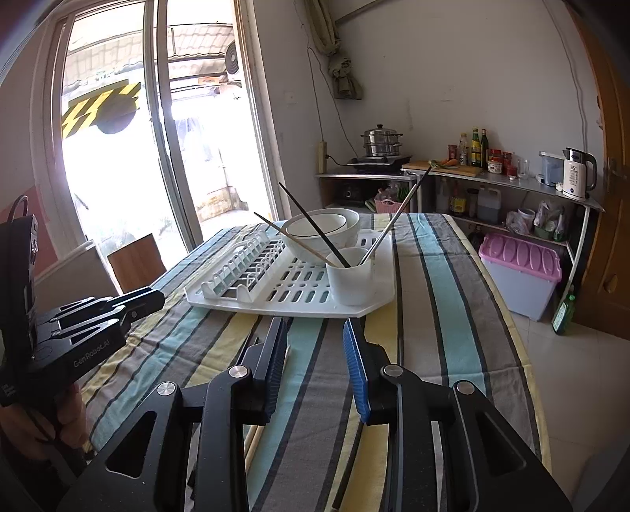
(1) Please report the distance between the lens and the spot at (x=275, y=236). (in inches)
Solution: 24.7 in.
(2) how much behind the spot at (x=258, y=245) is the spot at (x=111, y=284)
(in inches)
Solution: 10.5 in.
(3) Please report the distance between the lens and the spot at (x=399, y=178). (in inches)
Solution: 48.5 in.
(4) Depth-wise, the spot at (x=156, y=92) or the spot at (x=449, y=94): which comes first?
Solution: The spot at (x=156, y=92).
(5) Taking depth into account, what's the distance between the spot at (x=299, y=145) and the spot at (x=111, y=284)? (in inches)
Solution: 54.9 in.
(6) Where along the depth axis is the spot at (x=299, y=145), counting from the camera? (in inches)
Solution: 58.9 in.
